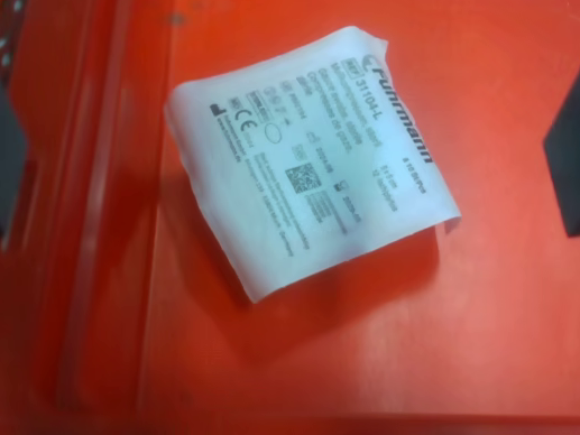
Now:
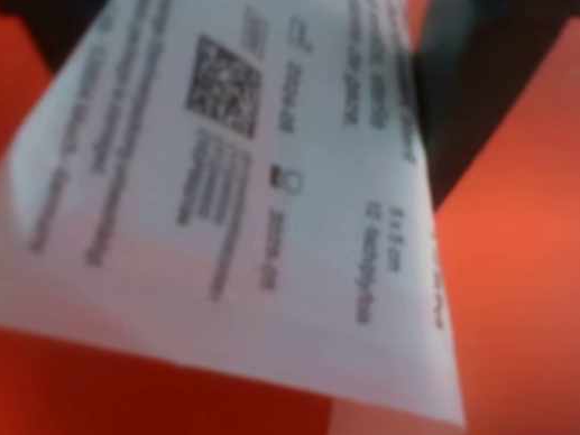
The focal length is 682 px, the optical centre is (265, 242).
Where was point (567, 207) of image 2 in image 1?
[491, 153]
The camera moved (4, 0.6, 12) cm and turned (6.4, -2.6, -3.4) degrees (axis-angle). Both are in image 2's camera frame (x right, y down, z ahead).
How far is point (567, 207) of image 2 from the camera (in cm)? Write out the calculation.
In image 1: (491, 153)
Lens distortion: small
With the camera's turn undone = (491, 153) rotated by (-6.4, 2.6, 3.4) degrees = (527, 243)
Shift in x = 527 - 567 = -40 px
Pixels from centre = 527 - 265 = 262 px
Depth = (focal length · move right - pixels from centre · move ahead) / shift = (682 · 4 - 262 · 12) / (-40) = (2728 - 3144) / (-40) = -416 / (-40) = 10.4 cm
